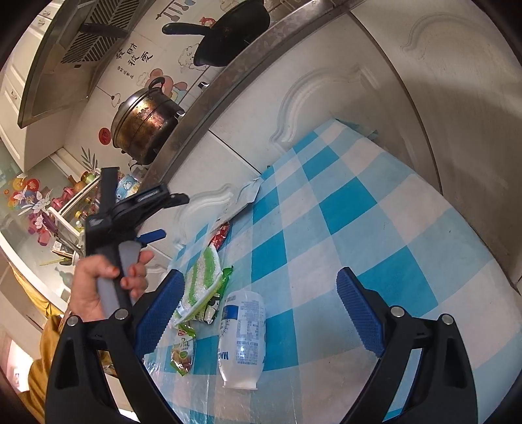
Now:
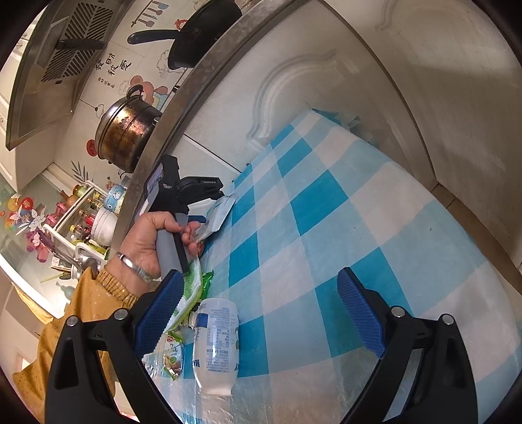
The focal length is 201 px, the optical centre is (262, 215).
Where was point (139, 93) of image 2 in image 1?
[160, 86]
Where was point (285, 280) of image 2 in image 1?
[316, 275]
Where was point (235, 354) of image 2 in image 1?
[263, 347]
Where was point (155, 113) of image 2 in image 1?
[174, 107]
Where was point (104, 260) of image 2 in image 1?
hidden
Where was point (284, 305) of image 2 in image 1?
[315, 298]
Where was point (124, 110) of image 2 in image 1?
[144, 101]
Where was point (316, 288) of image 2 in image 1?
hidden
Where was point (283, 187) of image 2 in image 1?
[309, 190]
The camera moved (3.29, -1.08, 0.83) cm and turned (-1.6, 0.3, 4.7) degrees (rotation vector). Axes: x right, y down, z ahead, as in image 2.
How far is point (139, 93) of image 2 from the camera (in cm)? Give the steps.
In image 1: (160, 86)
Lens distortion: too large to triangulate
Depth by eye ≈ 51.2 cm
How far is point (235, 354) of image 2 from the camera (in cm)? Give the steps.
In image 1: (263, 347)
Lens distortion: too large to triangulate
Depth by eye ≈ 14.3 cm
